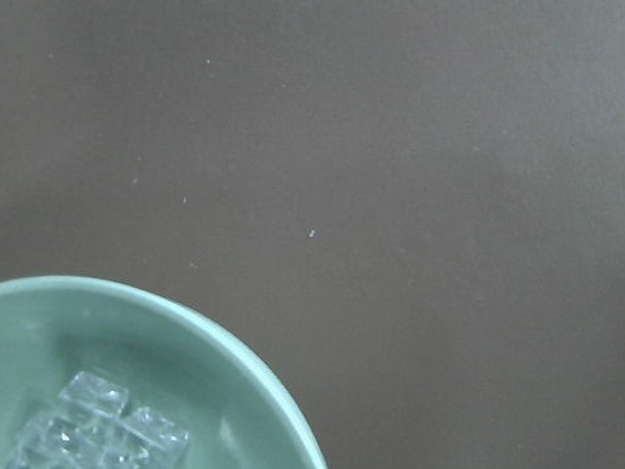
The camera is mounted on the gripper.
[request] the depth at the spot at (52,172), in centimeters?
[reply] Roughly 21.8 centimetres from the viewpoint.
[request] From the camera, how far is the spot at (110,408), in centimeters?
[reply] Roughly 19.0 centimetres from the viewpoint.
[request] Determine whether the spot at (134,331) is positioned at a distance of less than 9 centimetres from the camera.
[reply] No.
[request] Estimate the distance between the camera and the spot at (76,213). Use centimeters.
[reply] The spot at (76,213) sits about 21.8 centimetres away.
